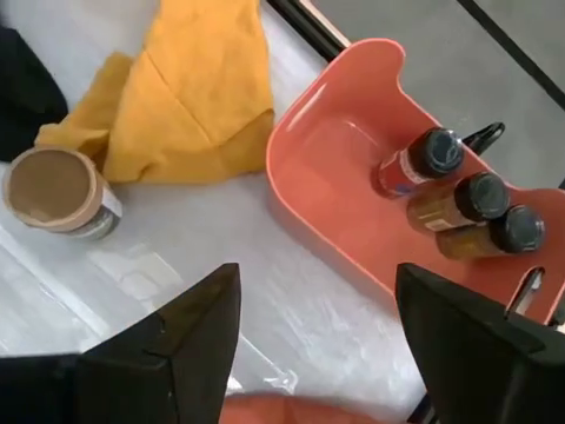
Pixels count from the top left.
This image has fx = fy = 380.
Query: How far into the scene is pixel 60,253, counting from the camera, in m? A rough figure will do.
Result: Around 0.36 m.
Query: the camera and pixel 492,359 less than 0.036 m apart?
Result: No.
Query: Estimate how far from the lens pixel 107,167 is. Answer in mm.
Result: Around 350 mm.
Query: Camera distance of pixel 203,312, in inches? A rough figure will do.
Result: Around 3 in.
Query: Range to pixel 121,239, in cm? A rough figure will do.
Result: Around 37 cm.
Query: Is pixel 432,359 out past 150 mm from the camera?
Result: No.
